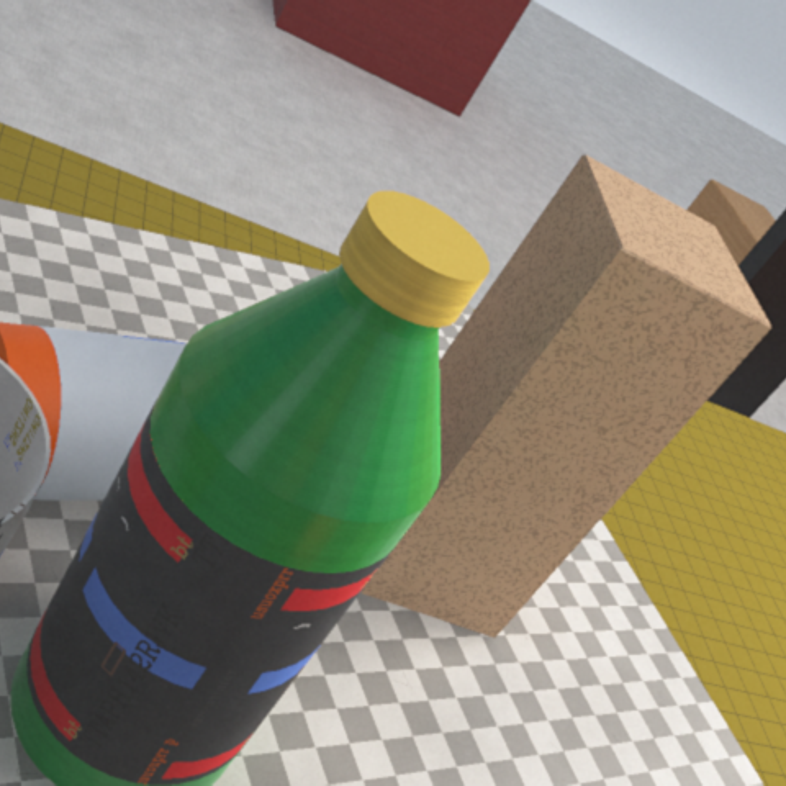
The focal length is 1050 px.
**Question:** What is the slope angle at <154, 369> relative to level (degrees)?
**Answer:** 9°

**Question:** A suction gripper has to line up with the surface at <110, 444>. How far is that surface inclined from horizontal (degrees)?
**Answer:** 63°

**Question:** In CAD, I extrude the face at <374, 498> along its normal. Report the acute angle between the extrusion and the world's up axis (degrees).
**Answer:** 59°

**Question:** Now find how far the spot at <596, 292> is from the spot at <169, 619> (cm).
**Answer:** 15.9 cm

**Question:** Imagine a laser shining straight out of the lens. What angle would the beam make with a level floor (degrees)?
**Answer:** 31°

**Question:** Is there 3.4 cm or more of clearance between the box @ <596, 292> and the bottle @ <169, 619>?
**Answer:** Yes

